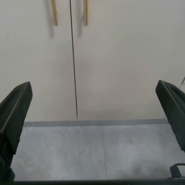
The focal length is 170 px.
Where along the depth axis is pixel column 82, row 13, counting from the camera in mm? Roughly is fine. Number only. 436
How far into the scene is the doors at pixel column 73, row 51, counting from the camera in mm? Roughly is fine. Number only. 510
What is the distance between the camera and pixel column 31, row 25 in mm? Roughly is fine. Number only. 445
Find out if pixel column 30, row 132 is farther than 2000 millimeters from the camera nope
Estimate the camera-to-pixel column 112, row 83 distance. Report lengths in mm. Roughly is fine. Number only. 612
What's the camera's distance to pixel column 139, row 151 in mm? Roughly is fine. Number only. 774
